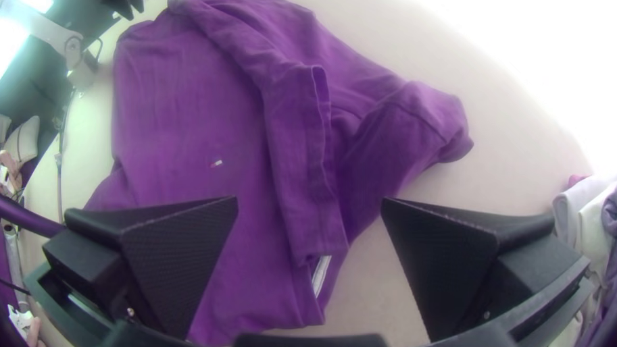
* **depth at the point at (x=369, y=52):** 25.0 centimetres
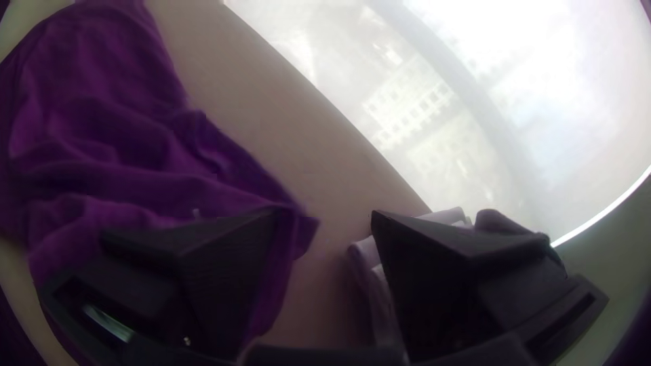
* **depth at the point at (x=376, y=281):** 17.7 centimetres
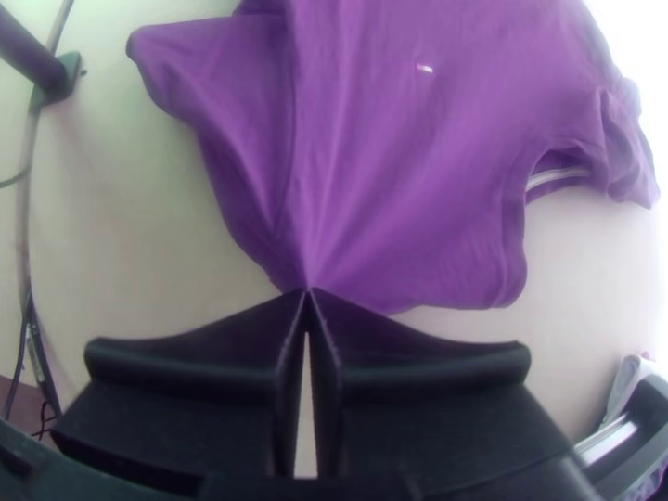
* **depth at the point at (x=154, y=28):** 11.6 centimetres
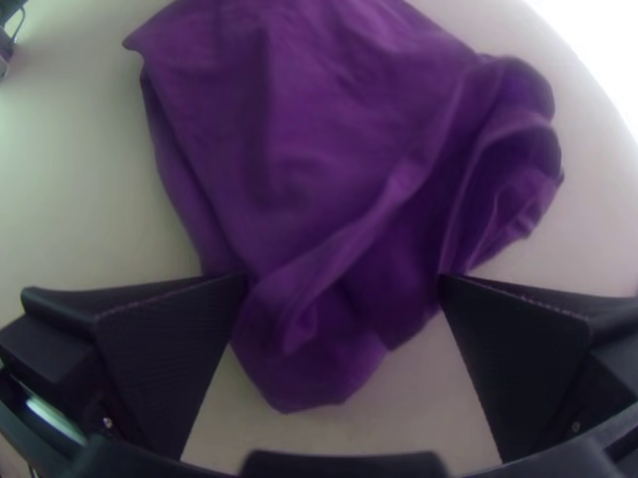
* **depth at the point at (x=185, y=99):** 13.1 centimetres
